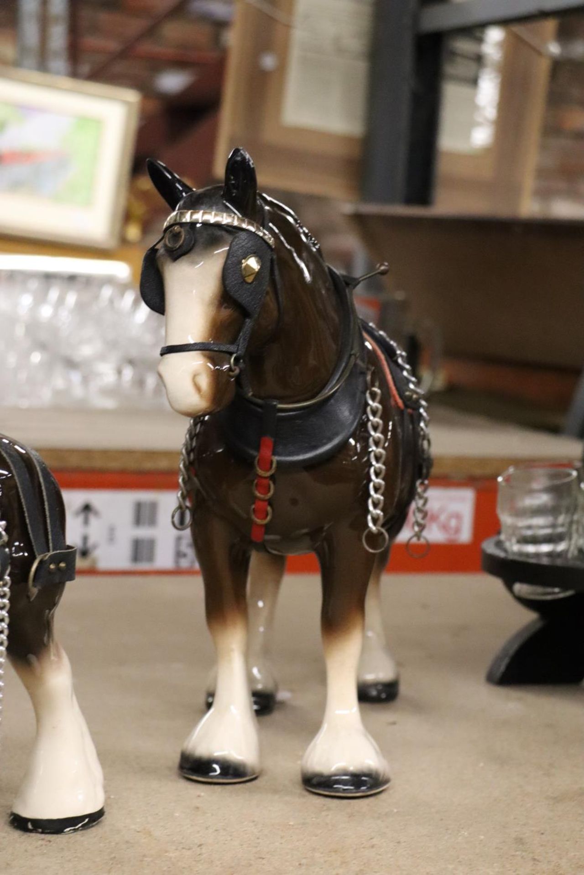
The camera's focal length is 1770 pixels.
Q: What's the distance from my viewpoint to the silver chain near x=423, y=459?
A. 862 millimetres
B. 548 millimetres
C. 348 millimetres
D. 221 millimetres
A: A
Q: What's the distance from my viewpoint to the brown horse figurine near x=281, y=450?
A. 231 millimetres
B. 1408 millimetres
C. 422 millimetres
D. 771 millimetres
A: D
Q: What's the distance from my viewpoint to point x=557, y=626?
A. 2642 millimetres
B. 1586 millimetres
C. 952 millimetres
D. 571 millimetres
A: C
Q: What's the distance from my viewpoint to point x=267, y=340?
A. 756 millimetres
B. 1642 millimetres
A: A
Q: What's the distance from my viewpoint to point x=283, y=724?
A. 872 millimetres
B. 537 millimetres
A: A
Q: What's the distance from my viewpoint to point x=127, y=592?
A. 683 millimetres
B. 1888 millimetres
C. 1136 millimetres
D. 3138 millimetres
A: C
